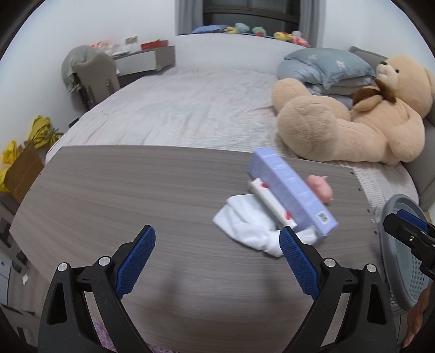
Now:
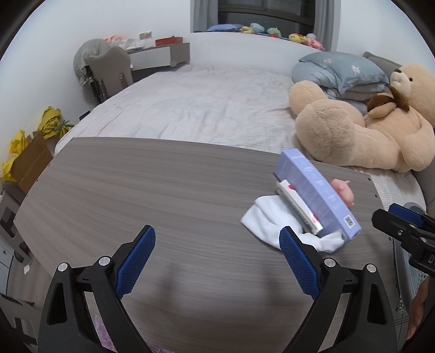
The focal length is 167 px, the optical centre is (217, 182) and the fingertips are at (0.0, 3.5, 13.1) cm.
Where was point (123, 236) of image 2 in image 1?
[113, 242]
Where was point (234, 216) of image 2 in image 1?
[207, 216]
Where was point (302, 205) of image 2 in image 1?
[274, 203]
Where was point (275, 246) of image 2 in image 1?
[246, 244]
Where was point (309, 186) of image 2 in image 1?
[280, 183]
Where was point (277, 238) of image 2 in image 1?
[248, 236]
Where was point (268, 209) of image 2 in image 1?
[240, 208]
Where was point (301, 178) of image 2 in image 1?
[273, 176]
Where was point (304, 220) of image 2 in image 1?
[277, 218]
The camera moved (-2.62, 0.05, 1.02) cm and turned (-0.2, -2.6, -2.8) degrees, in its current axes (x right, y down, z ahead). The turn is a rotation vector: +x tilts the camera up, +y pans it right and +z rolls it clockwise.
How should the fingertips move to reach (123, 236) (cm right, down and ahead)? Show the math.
In image 1: (113, 242)
Lens distortion: too large to triangulate
Estimated depth: about 17.5 cm
Right of the camera: about -11.7 cm
Down from the camera: about 6.8 cm
From the fingertips = (right, down, depth) - fingertips = (-11.7, 6.8, 17.5) - (0.0, 3.5, 13.1) = (-11.7, 3.3, 4.4) cm
Would closing now pinch that exact spot? no
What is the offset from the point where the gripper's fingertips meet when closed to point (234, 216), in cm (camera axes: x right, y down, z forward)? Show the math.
In image 1: (207, 216)
Lens distortion: small
Without the rotation = (207, 216) rotated by (0.2, 2.6, 2.8) degrees = (213, 215)
Shift in x = 213 - 234 = -21 px
Pixels from centre = 213 - 217 = -4 px
Depth = (focal length * move right - pixels from centre * move ahead) / shift = (167 * (-2.62) - (-4) * 1.02) / (-21) = (-437.54 - (-4.08)) / (-21) = -433.46 / (-21) = 20.6 cm
Right of the camera = (x - centre x) * depth / focal length = (234 - 217) * 20.6 / 167 = 2.1 cm
Down from the camera = (y - centre y) * depth / focal length = (216 - 182) * 20.6 / 167 = 4.2 cm
From the fingertips = (right, down, depth) - fingertips = (2.1, 4.2, 20.6) - (0.0, 3.5, 13.1) = (2.1, 0.7, 7.5) cm
Would closing now pinch that exact spot? no
